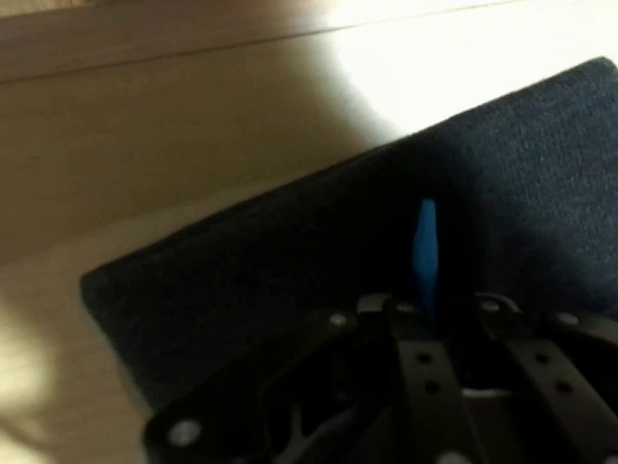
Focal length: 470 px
Prompt: Tell me how far into the scene the slim blue-handled lint roller at (427, 255) sits, measured from the camera.
[A] 26.5 cm [B] 15.3 cm
Response: [B]

Prompt: Can you tell how far the surface at (34, 380) is from the camera?
[A] 6.0 cm [B] 10.6 cm [C] 18.6 cm
Response: [C]

Prompt: How far back from the lens is the surface at (76, 412)?
[A] 40.5 cm [B] 18.9 cm [C] 86.9 cm
Response: [B]

Prompt: quick q: the surface at (259, 26) under 8 cm from the cam?
[A] Yes [B] No
Response: [B]

Prompt: Camera distance of the surface at (270, 124)?
[A] 17.5 cm [B] 8.7 cm [C] 4.3 cm
Response: [A]

Prompt: the depth at the surface at (506, 135)?
[A] 16.2 cm [B] 8.7 cm [C] 56.1 cm [D] 30.1 cm
Response: [A]

Prompt: What's the length of the vector from the slim blue-handled lint roller at (427, 255) to the surface at (259, 26)?
[A] 18.6 cm [B] 34.7 cm [C] 10.0 cm [D] 5.4 cm
Response: [C]

